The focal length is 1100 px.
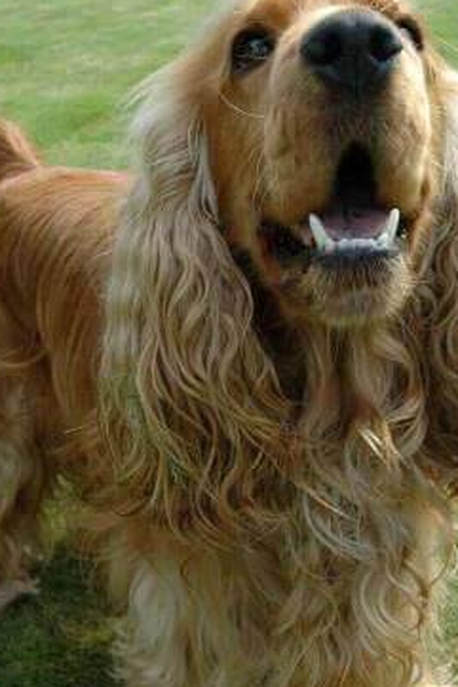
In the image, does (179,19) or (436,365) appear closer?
(436,365)

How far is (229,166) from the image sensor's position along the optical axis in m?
2.12

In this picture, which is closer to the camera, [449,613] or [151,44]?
[449,613]

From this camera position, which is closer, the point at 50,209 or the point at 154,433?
the point at 154,433

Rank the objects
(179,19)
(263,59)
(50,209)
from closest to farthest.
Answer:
(263,59)
(50,209)
(179,19)

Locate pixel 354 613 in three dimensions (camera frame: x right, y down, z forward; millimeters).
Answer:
(259, 558, 2290)

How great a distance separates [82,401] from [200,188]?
31.7 inches

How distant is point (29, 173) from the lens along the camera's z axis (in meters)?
3.20

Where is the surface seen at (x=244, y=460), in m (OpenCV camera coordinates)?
(0.03, 0.22, 2.12)

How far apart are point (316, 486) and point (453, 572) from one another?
0.65 metres

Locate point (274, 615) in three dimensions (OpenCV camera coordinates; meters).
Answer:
(0.10, 0.57, 2.32)

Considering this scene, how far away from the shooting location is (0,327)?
3.04 meters

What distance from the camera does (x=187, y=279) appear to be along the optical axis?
2120 mm

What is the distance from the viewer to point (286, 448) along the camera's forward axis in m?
2.14

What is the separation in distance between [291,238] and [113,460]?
25.8 inches

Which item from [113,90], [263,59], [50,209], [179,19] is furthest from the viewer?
[179,19]

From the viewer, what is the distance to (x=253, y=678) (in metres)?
2.40

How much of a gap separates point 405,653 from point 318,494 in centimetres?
49

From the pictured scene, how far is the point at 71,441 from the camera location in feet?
9.60

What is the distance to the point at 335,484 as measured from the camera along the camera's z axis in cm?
217

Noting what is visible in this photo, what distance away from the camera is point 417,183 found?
1.95 metres

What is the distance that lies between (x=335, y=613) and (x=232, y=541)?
0.27m

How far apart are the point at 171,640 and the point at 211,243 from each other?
91 centimetres
